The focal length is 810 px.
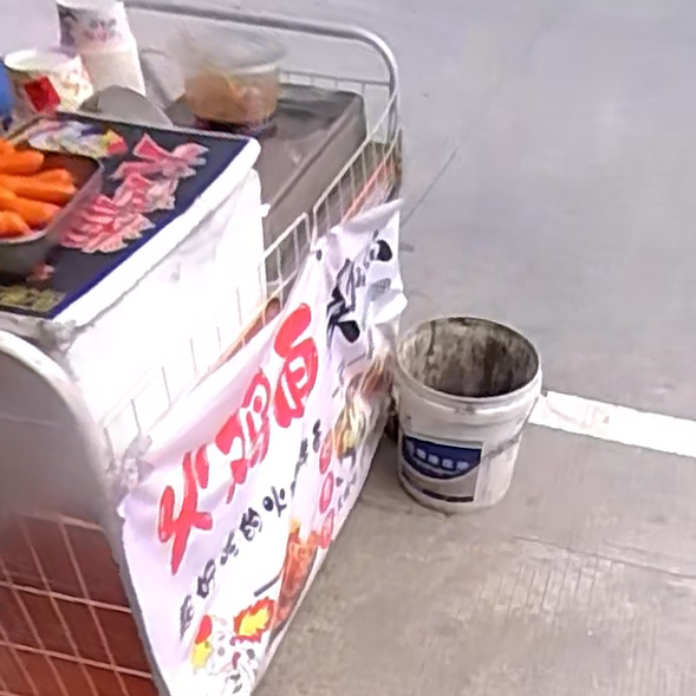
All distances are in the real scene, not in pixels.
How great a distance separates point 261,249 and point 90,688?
1.915 ft

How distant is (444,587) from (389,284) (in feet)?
2.025

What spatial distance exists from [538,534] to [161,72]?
111.6 centimetres

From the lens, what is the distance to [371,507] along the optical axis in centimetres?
173.9

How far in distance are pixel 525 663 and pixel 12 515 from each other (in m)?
0.931

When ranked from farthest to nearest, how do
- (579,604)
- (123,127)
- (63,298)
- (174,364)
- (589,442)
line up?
1. (589,442)
2. (579,604)
3. (123,127)
4. (174,364)
5. (63,298)

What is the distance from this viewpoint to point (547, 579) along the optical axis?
5.130 ft

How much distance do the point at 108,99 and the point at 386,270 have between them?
67.6cm

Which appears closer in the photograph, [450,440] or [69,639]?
[69,639]

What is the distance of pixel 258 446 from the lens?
3.549 ft

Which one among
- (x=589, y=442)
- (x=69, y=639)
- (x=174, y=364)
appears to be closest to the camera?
(x=174, y=364)

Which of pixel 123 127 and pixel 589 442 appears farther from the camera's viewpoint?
pixel 589 442

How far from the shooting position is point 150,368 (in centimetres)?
80.1

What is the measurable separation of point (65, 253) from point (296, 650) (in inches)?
35.12

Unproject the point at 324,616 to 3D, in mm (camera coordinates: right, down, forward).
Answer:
(-46, 501, 1473)

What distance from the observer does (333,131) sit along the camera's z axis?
148.9 cm

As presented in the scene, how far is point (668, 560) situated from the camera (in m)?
1.595

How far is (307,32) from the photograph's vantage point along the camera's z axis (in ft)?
4.907

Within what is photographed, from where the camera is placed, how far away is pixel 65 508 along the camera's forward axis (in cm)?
80.1

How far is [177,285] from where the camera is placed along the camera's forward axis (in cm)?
85.1

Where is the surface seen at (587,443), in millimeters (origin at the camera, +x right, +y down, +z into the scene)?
(589, 235, 1944)

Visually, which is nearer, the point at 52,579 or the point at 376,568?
the point at 52,579

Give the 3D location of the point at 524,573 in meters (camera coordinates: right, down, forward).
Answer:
(0.355, 0.455, 1.570)
